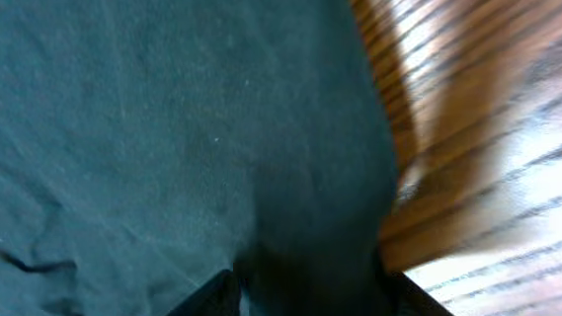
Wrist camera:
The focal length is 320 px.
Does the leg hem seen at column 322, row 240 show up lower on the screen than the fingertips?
No.

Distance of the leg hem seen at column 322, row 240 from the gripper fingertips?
About 1.6 cm.

